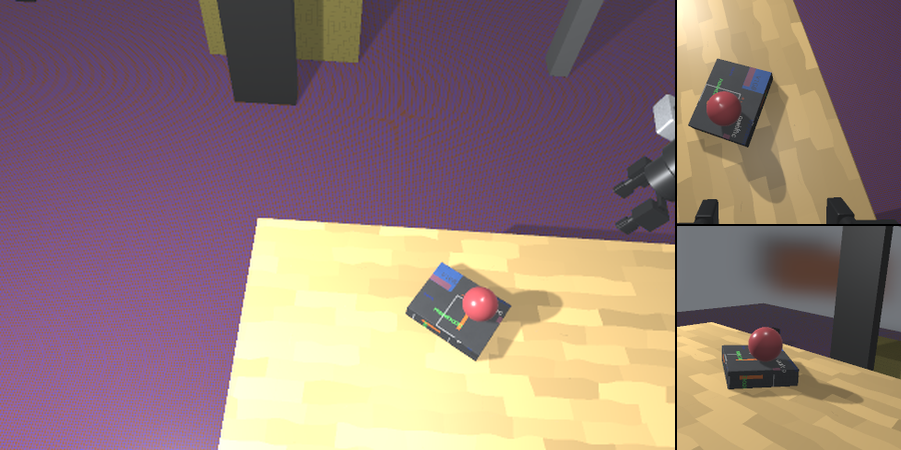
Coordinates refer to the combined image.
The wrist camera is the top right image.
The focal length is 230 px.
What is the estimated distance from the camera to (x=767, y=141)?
0.41 m

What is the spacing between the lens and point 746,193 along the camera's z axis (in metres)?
0.38

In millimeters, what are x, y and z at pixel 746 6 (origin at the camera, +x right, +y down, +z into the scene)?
(-94, -229, 492)

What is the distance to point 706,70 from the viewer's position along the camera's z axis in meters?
0.45

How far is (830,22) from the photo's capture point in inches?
59.43

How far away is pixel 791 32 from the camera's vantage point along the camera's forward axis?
1.542 ft

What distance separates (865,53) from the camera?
1442 mm

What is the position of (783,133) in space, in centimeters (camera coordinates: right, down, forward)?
(-1.2, 3.8, 41.1)

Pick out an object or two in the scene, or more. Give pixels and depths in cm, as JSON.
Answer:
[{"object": "box", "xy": [748, 93], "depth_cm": 40.2}, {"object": "ball", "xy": [723, 109], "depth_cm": 33.7}]

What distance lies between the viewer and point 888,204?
1200 mm

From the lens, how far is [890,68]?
4.624 ft
